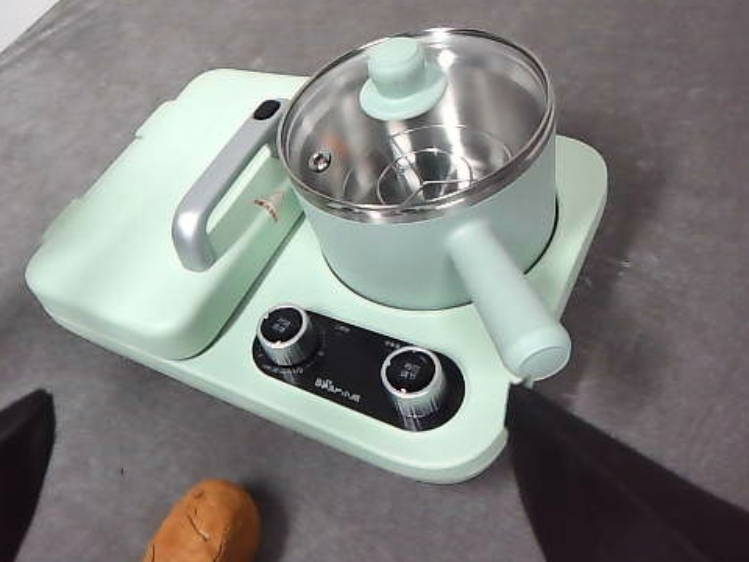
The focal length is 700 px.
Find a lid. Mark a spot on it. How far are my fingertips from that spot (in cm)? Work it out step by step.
Where the fingertips would meet: pixel (285, 410), depth ≈ 12.3 cm
Lid: pixel (420, 122), depth ≈ 41.3 cm
Forward = object depth - fingertip depth = 41.3 - 12.3 = 29.0 cm
Right of the fingertips ≈ 8.2 cm
Down from the fingertips ≈ -9.9 cm
Distance = √(forward² + right² + down²) = √(29.0² + 8.2² + (-9.9)²) = 31.7 cm
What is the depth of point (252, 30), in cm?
81.3
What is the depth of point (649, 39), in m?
0.595
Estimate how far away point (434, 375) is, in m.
0.375
